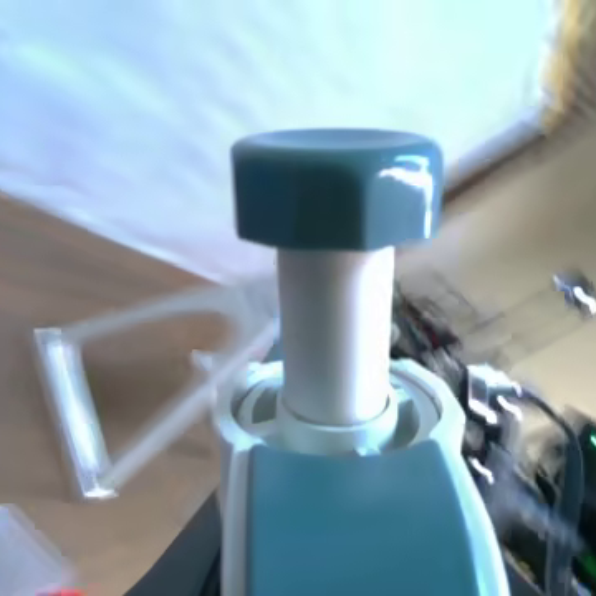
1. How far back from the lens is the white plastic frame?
I'd estimate 20.0 inches.
